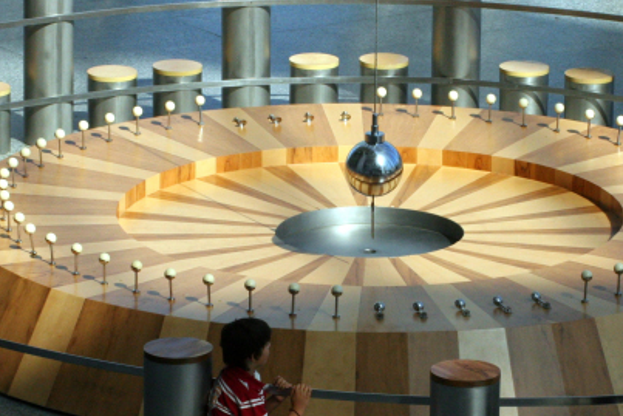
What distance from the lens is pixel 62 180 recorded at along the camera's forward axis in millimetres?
14794

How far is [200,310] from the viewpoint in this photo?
1209 cm

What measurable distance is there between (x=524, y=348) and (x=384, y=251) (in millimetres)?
2544

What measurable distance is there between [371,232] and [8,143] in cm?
522

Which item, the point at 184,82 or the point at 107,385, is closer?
the point at 107,385

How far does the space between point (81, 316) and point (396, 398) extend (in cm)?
334

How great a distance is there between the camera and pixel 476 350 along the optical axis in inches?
462

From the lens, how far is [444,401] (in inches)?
370

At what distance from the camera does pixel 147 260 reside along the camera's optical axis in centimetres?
1311

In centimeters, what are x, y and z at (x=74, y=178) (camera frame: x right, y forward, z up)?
(-194, 1484, 24)

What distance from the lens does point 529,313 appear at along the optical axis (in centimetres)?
1208

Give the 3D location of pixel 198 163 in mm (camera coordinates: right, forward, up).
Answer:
(-960, 15321, 381)

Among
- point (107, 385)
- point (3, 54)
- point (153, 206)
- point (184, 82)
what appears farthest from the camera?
point (3, 54)

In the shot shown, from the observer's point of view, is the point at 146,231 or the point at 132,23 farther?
the point at 132,23

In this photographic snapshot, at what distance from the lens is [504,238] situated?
14101 millimetres

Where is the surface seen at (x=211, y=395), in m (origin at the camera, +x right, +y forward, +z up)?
(-0.54, 9.59, -1.00)

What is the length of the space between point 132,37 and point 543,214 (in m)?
9.58

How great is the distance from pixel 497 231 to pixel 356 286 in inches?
84.4

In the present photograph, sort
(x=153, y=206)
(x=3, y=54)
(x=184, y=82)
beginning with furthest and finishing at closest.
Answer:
1. (x=3, y=54)
2. (x=184, y=82)
3. (x=153, y=206)

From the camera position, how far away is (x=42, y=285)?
1255 centimetres

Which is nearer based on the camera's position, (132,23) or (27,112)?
(27,112)

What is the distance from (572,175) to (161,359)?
20.7 feet

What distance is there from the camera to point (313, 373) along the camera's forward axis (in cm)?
1174
